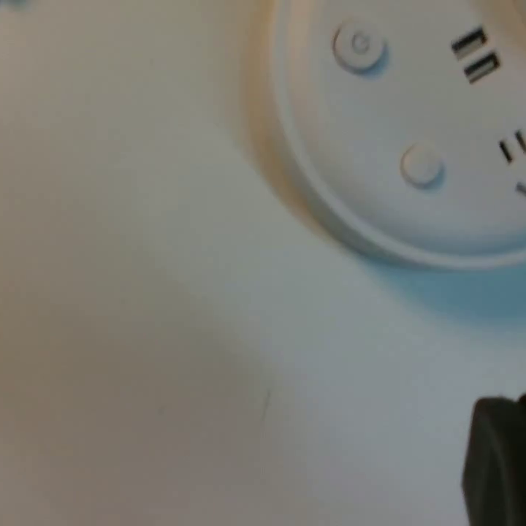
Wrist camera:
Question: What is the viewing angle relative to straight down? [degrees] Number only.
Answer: 9

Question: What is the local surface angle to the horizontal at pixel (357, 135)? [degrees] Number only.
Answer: 3

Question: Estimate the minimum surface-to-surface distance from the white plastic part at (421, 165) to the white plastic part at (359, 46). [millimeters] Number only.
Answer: 28

